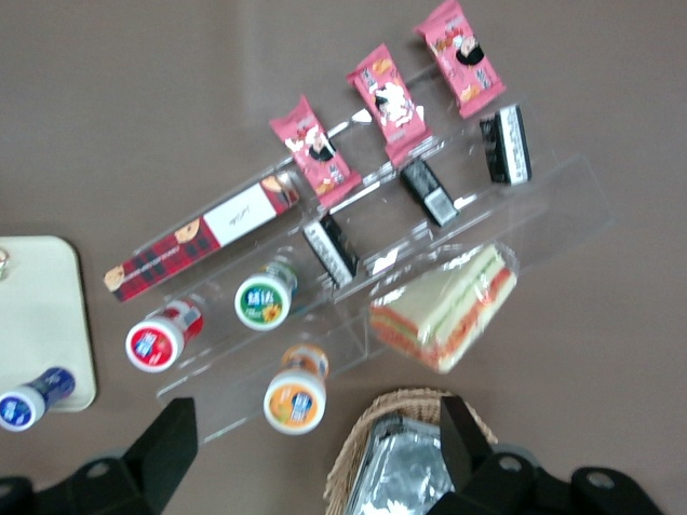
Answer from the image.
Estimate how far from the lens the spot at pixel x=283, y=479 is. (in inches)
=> 25.5 inches.
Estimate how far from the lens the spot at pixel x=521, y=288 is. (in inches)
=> 22.7 inches.
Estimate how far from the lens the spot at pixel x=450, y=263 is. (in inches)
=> 15.9 inches.
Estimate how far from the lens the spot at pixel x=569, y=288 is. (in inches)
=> 22.6 inches.
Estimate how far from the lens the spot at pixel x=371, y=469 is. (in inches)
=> 21.9 inches.
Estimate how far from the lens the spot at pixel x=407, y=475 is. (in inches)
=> 23.0 inches.
